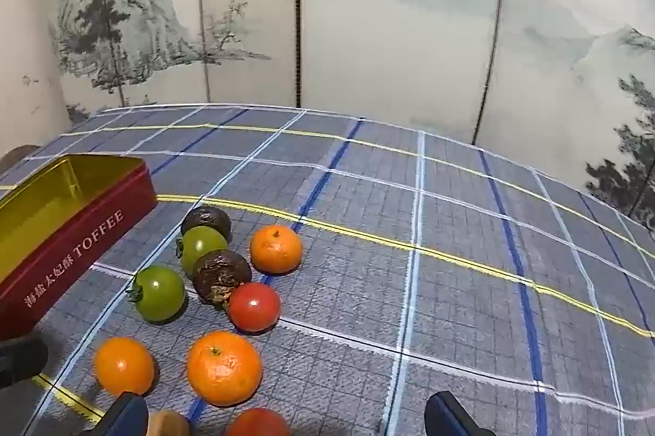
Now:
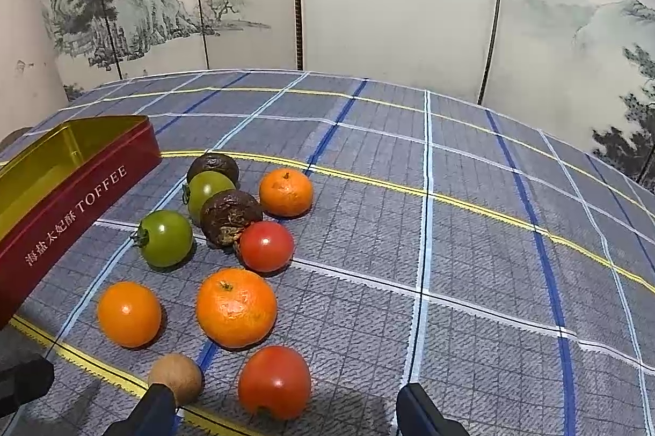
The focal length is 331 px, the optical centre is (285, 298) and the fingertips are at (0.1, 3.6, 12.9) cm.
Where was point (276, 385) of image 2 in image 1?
out of view
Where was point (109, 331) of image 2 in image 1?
[105, 382]
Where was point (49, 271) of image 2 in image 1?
[47, 311]
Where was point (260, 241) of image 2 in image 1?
[248, 303]
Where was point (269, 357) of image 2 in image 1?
[254, 416]
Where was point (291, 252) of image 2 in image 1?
[278, 312]
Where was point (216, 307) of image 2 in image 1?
[205, 371]
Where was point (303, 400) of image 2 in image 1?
out of view
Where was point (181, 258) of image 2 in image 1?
[174, 313]
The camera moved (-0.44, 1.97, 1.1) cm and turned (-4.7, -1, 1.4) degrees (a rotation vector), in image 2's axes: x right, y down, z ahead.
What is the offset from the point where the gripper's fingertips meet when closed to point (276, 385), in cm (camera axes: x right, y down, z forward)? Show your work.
Match in image 1: out of view, so can't triangulate
Estimated depth ≈ 13.0 cm
Right of the camera = (x - centre x) × depth / focal length = (276 - 285) × 13.0 / 331 = -0.4 cm
Down from the camera = (y - centre y) × depth / focal length = (385 - 298) × 13.0 / 331 = 3.4 cm
Offset = (right, down, depth) - fingertips = (-0.4, 3.4, 13.0) - (0.1, 3.6, 12.9) = (-0.5, -0.2, 0.1) cm
Between the fingers? yes
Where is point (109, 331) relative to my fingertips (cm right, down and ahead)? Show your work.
Match in image 1: (105, 382)
Lens distortion: too large to triangulate
Estimated depth ≈ 15.6 cm
Right of the camera ≈ -9.3 cm
Down from the camera ≈ 1.8 cm
Offset = (right, down, depth) - fingertips = (-9.3, 1.8, 15.6) - (0.1, 3.6, 12.9) = (-9.4, -1.8, 2.7) cm
Between the fingers? no
